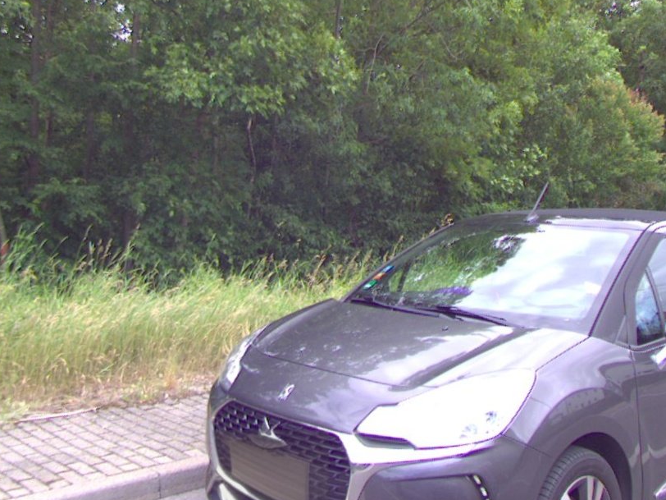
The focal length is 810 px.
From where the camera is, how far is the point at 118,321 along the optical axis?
597cm

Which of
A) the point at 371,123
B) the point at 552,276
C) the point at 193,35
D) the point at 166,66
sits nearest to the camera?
the point at 552,276

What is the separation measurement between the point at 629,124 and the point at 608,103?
0.71m

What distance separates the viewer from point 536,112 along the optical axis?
1882 centimetres

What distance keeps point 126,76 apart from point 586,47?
10754 millimetres

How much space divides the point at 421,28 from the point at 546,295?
39.5 ft

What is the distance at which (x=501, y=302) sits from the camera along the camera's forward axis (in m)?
4.85

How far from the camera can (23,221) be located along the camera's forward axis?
1258cm

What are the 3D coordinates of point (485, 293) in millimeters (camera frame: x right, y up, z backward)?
(806, -220, -4447)

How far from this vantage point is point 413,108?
16272 mm

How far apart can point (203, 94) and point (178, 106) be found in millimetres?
461

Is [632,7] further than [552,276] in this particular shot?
Yes

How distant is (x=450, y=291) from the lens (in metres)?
4.52

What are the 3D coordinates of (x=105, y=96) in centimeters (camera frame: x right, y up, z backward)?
(-360, 232, -1252)

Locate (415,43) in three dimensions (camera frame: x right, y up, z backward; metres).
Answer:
(1.62, 3.95, -16.08)

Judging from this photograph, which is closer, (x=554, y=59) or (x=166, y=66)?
(x=166, y=66)

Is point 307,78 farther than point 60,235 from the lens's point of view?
No

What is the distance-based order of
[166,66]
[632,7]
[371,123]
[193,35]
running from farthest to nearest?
[632,7], [371,123], [193,35], [166,66]

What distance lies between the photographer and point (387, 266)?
14.4 feet

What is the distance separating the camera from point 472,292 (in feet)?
14.5

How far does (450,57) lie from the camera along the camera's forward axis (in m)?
15.7

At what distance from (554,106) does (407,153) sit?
5.01 metres

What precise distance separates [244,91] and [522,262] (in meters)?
7.28
